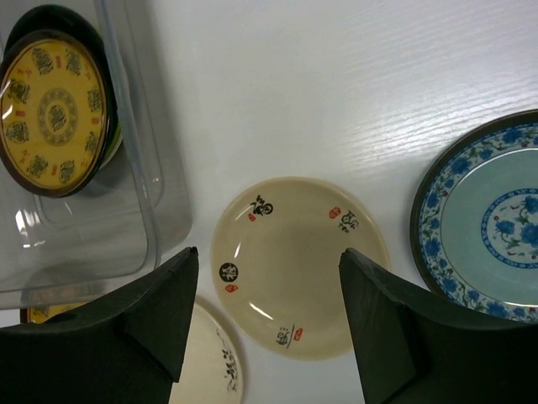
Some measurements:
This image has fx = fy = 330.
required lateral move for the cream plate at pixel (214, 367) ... left
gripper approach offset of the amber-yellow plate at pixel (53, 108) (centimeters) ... 19.8
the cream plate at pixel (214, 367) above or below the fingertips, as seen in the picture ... below
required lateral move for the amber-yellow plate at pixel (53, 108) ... left
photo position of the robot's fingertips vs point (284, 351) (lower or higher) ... higher
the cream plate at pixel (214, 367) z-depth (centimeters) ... 32.1
